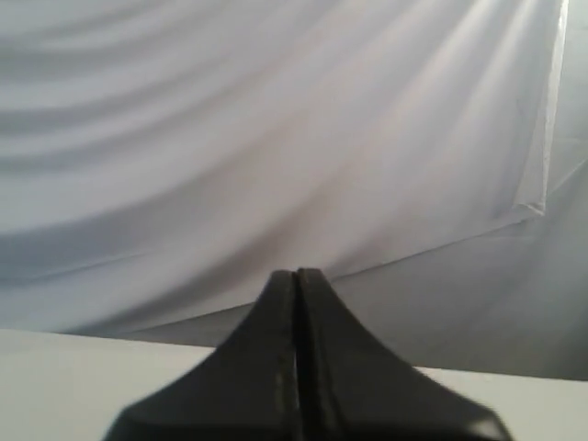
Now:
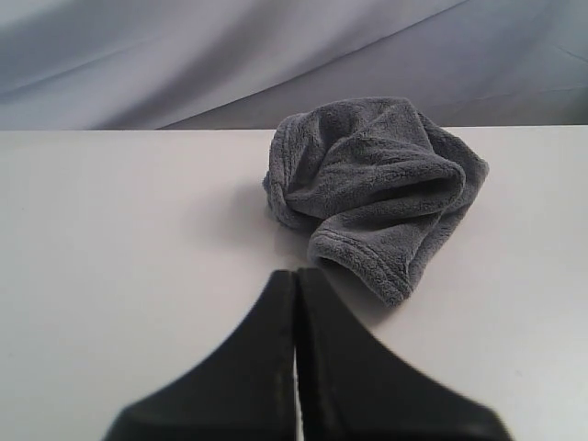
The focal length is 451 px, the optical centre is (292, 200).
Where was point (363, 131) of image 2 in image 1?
hidden
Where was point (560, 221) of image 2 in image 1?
out of view
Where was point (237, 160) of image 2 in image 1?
hidden
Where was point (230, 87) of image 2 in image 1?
[236, 295]
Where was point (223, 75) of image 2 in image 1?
[232, 284]
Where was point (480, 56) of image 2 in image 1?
[468, 291]
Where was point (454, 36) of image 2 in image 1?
[443, 271]
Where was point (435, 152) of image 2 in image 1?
hidden
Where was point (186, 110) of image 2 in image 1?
[192, 312]
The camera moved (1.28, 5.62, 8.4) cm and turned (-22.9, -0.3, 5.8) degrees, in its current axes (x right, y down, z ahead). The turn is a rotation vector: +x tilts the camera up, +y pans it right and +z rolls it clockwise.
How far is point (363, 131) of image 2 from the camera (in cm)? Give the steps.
Same point in image 1: hidden, so can't triangulate
Depth by eye ≈ 42.9 cm
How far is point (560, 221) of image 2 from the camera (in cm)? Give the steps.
Same point in image 1: out of view, so can't triangulate
Depth by eye ≈ 47.1 cm
